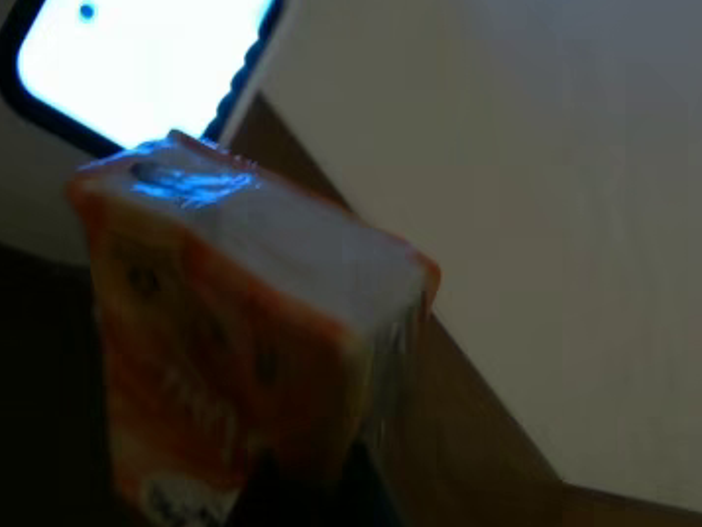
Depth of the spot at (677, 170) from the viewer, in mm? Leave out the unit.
287

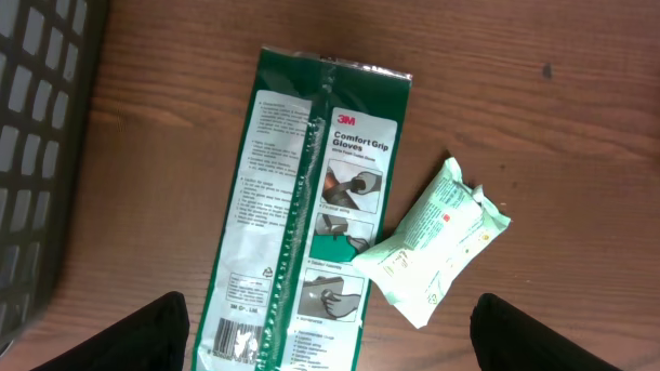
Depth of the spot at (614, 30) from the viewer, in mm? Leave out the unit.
355

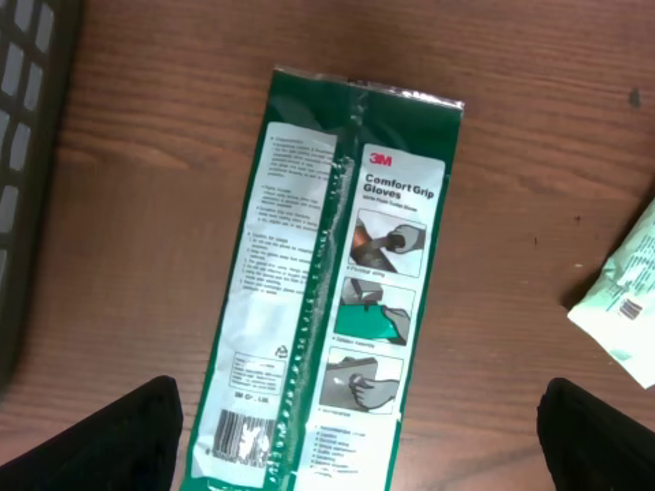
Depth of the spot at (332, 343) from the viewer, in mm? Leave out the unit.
290

